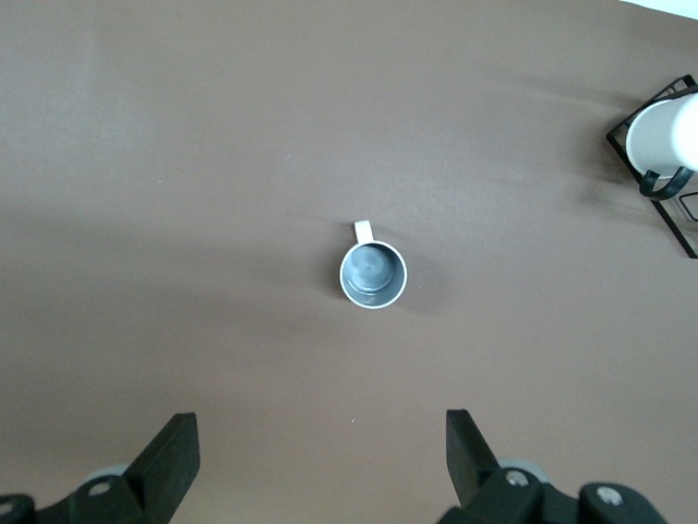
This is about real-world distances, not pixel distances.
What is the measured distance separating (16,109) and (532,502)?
0.755 m

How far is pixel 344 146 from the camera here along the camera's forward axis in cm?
58.8

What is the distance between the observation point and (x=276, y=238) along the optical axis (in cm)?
60.4

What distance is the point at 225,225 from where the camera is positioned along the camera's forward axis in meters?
0.602

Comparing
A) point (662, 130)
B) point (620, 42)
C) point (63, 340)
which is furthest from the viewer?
point (63, 340)

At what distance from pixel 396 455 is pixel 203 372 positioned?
318mm

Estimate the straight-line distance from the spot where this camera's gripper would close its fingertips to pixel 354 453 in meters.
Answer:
0.530

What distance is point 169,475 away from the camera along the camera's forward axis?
0.412 feet

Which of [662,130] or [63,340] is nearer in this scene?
[662,130]

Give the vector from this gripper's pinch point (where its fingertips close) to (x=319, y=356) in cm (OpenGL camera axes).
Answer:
(-3.8, -7.7, -46.0)

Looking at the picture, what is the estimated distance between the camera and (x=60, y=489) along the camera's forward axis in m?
0.652

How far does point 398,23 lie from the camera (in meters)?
0.569

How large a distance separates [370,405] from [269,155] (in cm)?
39.3

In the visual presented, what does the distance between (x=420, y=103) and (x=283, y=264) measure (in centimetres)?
29.6

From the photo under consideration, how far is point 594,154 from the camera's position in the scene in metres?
0.587

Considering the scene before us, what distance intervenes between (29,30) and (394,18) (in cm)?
49.6

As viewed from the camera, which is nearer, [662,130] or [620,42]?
[662,130]

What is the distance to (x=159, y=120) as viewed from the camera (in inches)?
23.05

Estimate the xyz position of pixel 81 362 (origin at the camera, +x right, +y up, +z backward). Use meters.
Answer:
(-0.406, -0.149, -0.627)

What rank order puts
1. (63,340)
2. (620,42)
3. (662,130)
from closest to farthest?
(662,130)
(620,42)
(63,340)

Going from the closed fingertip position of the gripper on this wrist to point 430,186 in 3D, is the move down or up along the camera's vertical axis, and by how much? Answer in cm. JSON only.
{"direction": "up", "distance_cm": 16.9}

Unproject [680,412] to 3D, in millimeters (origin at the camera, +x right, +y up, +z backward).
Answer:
(495, -224, -631)

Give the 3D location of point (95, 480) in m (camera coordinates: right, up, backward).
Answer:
(-0.064, -0.054, -0.105)

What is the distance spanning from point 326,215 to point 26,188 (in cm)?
43.0

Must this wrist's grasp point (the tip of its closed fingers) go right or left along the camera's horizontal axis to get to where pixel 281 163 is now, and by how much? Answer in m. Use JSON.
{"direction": "left", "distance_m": 0.087}

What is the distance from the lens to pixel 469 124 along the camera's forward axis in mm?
584
